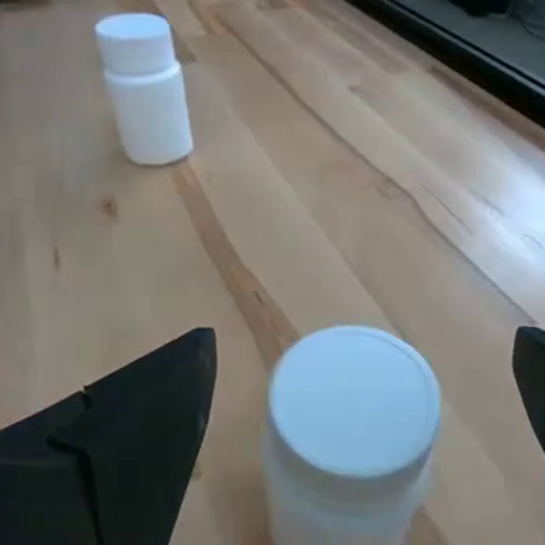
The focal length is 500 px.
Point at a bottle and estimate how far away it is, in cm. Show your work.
Pixel: (133, 35)
Opposite edges: (111, 96), (183, 78)
Span in the image = √((183 − 111)² + (96 − 78)²) = 74 px
Actual span ≈ 3.8 cm
Depth = focal length × actual span / span in the image = 500 × 3.8 / 74 = 25.7 cm
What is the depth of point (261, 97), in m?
0.35
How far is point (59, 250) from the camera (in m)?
0.23
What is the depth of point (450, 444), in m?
0.17
